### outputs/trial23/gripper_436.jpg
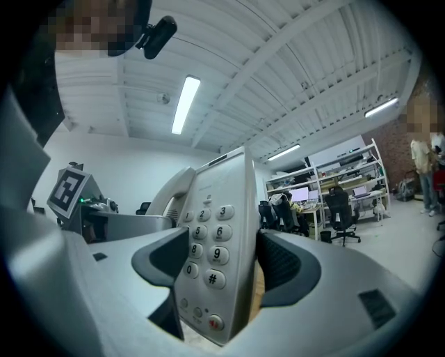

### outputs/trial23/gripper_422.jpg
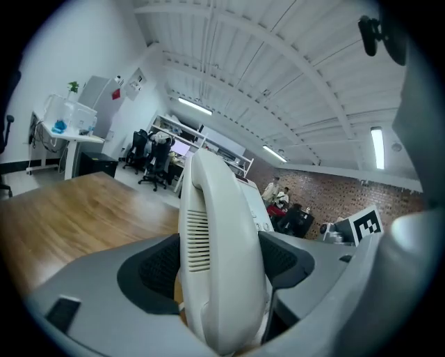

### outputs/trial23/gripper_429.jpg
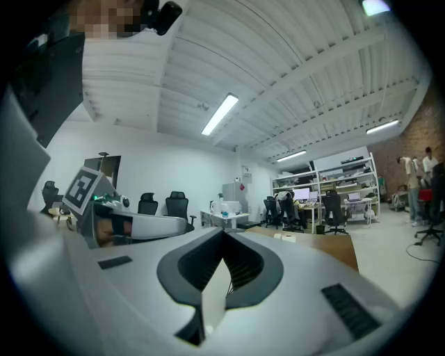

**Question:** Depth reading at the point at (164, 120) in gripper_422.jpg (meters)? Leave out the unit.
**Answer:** 3.29

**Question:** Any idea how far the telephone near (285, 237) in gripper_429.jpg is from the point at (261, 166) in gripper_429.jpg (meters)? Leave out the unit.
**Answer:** 3.90

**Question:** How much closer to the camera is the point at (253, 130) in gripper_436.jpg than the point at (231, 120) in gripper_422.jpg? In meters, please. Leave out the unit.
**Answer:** 1.06

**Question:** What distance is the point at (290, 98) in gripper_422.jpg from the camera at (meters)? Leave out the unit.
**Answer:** 1.56

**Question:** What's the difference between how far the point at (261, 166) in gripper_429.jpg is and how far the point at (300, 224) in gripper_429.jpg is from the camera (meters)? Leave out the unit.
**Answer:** 1.99

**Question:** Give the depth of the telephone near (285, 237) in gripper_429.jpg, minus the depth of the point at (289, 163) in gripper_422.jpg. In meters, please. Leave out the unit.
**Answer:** -3.55

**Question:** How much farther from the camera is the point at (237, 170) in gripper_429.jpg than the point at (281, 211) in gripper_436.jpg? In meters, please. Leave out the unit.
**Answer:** 1.42

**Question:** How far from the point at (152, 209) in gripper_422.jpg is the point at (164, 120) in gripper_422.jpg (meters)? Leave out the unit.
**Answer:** 4.05

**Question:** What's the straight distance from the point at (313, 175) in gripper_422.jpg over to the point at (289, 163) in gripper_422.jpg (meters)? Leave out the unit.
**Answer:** 1.37

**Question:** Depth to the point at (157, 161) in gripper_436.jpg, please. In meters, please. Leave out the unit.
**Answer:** 2.23

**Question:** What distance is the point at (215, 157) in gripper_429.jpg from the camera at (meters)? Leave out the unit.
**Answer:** 3.18

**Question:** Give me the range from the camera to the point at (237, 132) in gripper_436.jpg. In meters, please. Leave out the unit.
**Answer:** 2.69

